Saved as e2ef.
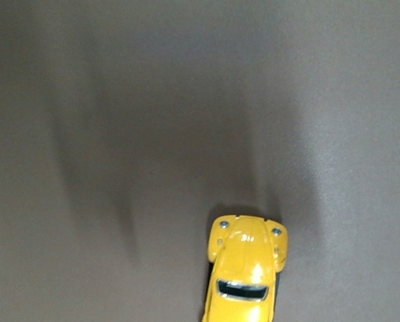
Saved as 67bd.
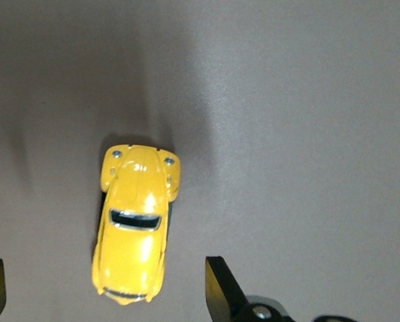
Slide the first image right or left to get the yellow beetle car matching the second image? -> left
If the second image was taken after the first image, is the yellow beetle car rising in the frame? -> yes
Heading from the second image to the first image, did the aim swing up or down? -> up
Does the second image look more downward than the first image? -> yes
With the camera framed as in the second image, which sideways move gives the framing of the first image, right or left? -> left
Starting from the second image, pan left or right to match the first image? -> left
